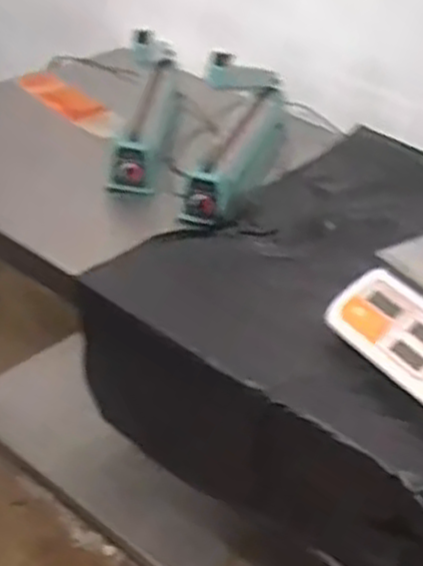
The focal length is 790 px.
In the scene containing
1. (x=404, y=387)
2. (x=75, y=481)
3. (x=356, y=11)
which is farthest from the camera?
(x=75, y=481)

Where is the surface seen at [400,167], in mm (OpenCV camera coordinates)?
(350, -210, 1469)

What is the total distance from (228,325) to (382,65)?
703mm

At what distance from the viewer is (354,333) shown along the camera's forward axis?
1029 millimetres

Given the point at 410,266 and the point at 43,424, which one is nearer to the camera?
the point at 410,266

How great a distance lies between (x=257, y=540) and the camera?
4.948 ft

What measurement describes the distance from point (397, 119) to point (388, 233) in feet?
1.172

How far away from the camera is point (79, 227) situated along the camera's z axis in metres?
1.897

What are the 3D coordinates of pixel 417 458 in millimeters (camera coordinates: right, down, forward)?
(239, 203, 882)

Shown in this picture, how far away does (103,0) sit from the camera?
204.6 centimetres

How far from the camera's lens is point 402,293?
3.343ft

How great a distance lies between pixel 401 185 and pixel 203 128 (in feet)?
1.496

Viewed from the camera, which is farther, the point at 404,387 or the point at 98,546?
the point at 98,546

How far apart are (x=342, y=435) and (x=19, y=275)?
1780 millimetres

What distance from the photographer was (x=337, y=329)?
104.3 centimetres

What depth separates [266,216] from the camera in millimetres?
1352

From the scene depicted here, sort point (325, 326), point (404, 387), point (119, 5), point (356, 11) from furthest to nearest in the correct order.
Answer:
point (119, 5)
point (356, 11)
point (325, 326)
point (404, 387)

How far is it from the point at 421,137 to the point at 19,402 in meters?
1.101

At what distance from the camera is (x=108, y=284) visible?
113.2cm

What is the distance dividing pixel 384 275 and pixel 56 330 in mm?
1782

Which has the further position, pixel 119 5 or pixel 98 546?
pixel 119 5

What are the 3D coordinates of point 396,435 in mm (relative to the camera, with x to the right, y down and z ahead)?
(221, 181, 913)

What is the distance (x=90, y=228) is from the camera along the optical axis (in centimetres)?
190.2
